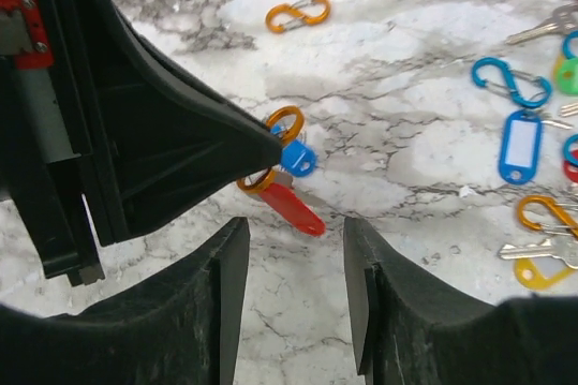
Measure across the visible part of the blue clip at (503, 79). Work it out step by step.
Actual size: about 5.0 cm
Edge pixels: (473, 67), (548, 99)
Size in the image = sqrt((548 - 473)^2 + (99 - 67)^2) = 82 px
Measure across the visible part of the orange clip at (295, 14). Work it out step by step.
Actual size: about 5.3 cm
Edge pixels: (265, 23), (330, 5)
Size in the image = sqrt((330 - 265)^2 + (23 - 5)^2) = 67 px
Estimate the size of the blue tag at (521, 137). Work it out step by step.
Actual size: about 4.8 cm
Edge pixels: (515, 183), (525, 110)
Size in the image = sqrt((525 - 515)^2 + (183 - 110)^2) = 74 px
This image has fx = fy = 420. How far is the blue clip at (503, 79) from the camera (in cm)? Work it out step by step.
Depth = focal length * actual size / size in the image = 420 * 5.0 / 82 = 25.6 cm
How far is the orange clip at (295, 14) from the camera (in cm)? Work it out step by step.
Depth = focal length * actual size / size in the image = 420 * 5.3 / 67 = 33.2 cm
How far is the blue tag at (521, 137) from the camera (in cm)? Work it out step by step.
Depth = focal length * actual size / size in the image = 420 * 4.8 / 74 = 27.2 cm
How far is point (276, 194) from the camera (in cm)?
21.9
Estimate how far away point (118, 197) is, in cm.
14.0
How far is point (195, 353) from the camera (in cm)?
8.0
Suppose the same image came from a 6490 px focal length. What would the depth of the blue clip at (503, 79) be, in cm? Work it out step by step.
Depth = focal length * actual size / size in the image = 6490 * 5.0 / 82 = 395.7 cm
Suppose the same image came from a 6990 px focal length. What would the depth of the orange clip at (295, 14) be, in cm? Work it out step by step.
Depth = focal length * actual size / size in the image = 6990 * 5.3 / 67 = 552.9 cm
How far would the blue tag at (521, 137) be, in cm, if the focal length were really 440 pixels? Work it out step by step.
Depth = focal length * actual size / size in the image = 440 * 4.8 / 74 = 28.5 cm
